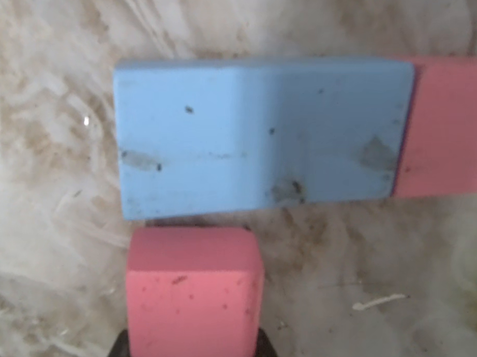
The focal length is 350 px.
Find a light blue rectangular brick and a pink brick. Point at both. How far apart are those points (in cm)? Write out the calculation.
Light blue rectangular brick: at (239, 135), depth ≈ 7.0 cm
Pink brick: at (195, 270), depth ≈ 7.4 cm
Offset across the image ≈ 2.8 cm
Depth offset = 7.4 − 7.0 = 0.4 cm
Total distance = √(offset across the image² + depth offset²) = √(2.8² + 0.4²) = 2.8 cm
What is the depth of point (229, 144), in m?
0.070
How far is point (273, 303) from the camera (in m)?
0.104
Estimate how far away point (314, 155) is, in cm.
7.4
